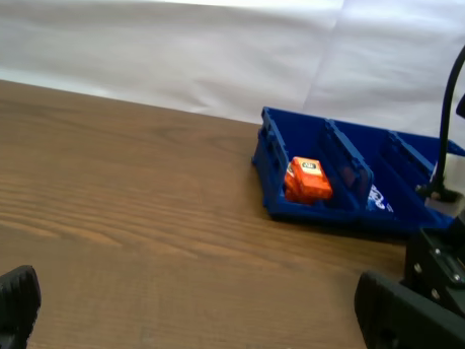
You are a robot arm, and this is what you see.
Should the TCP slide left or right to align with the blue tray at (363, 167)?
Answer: right
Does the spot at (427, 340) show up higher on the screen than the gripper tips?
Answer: no
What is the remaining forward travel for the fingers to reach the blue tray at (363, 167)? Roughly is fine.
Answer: 268 millimetres
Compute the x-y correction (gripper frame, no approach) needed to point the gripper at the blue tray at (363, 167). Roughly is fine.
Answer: right by 176 millimetres / down by 88 millimetres
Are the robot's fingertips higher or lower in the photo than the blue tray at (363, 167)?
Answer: lower
